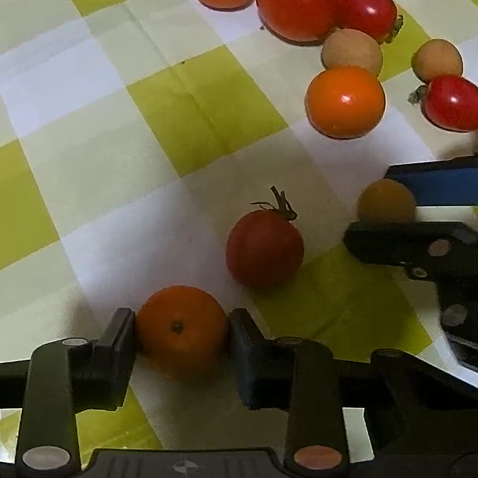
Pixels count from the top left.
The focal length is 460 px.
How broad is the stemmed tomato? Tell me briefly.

That'd be about 28mm.

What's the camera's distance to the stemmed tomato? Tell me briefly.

158mm or so.

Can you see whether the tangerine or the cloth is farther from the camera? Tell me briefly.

My answer is the cloth.

